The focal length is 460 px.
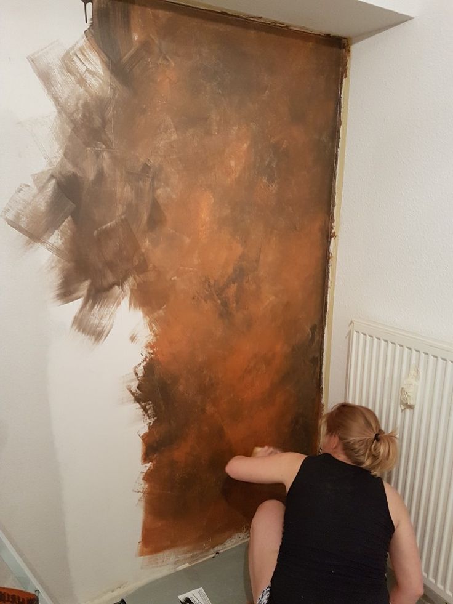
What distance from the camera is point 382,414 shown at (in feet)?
5.27

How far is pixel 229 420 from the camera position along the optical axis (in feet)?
5.67

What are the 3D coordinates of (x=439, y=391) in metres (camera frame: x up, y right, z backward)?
(-0.27, 0.64, -1.38)

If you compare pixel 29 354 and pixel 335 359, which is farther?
pixel 335 359

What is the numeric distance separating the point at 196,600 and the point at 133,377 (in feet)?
2.70

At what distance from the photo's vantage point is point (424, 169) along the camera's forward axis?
4.79 feet

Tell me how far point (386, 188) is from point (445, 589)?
1294 millimetres

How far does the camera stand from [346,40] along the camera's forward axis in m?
1.69

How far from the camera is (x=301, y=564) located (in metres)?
1.25

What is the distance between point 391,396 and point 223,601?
0.92 metres

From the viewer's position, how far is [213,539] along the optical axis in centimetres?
181

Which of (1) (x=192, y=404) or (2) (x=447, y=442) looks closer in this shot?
(2) (x=447, y=442)

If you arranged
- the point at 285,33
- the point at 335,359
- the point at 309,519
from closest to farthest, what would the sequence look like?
the point at 309,519 → the point at 285,33 → the point at 335,359

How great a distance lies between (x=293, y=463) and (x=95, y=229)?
2.95 ft

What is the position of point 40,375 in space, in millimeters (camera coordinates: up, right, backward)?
(-216, -544, -1356)

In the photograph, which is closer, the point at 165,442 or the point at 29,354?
the point at 29,354

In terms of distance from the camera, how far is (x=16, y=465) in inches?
53.8

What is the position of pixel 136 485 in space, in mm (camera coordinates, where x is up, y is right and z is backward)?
(-622, -306, -1575)

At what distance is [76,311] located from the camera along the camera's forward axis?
1365mm

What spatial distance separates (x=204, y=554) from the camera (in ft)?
5.90

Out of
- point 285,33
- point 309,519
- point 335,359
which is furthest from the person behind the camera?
point 335,359

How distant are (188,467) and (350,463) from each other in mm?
610

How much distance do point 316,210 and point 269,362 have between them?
23.9 inches
